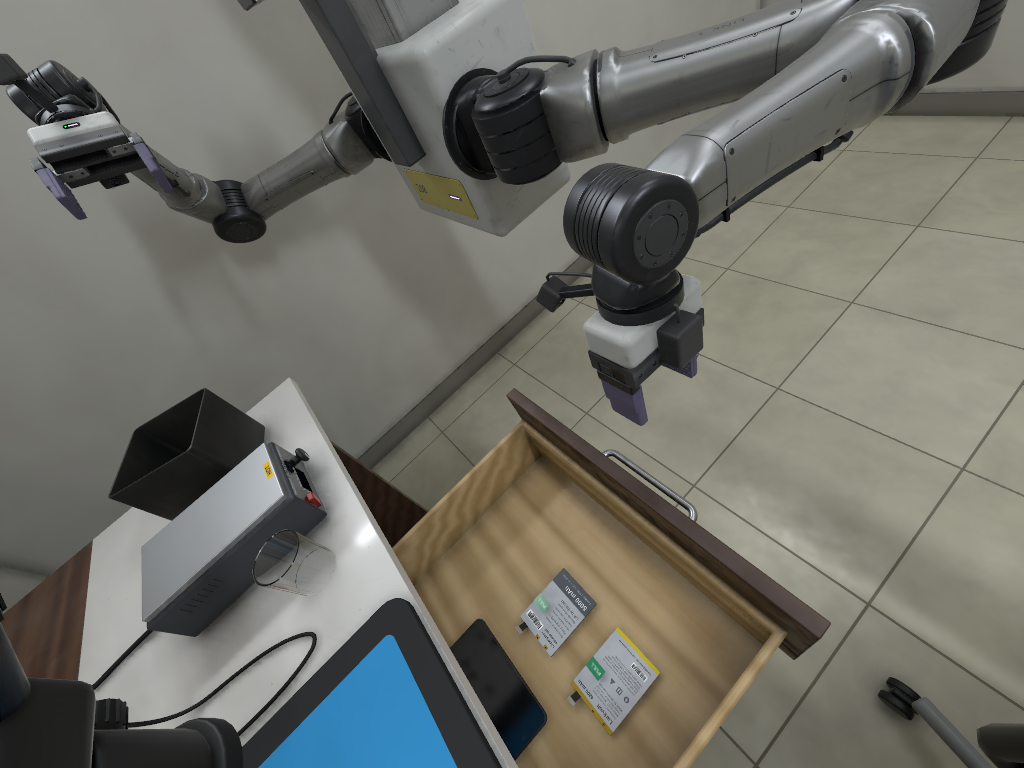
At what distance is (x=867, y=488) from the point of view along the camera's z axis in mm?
978

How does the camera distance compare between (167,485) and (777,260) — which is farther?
(777,260)

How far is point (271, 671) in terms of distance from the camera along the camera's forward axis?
1.359 ft

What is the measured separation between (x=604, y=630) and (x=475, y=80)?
71.9 centimetres

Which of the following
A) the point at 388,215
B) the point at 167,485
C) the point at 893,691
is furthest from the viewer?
the point at 388,215

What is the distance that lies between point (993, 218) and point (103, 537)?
2345mm

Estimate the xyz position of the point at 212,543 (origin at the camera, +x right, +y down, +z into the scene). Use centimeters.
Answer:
(-32.9, 17.5, 45.4)

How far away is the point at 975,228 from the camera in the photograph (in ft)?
4.18

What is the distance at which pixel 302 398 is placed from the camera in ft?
2.27

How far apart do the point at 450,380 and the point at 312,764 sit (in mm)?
1359

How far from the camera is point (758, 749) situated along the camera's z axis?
2.604 ft

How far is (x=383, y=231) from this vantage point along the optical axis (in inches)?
49.14

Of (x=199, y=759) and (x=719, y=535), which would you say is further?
(x=719, y=535)

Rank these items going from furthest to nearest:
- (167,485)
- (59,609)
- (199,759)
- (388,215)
(388,215) > (59,609) > (167,485) > (199,759)

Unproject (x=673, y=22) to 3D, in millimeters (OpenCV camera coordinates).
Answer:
(608, -1360, 1552)

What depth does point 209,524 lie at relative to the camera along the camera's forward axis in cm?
47.5

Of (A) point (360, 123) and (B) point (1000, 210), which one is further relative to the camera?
(B) point (1000, 210)

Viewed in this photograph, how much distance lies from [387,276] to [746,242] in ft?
4.42

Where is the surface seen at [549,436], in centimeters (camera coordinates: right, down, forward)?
(5.4, 7.6, 59.8)

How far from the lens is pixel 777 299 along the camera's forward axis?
4.549 feet

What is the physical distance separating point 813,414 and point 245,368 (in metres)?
1.59

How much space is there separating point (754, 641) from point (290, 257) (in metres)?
1.27

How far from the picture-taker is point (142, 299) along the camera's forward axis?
3.214 feet
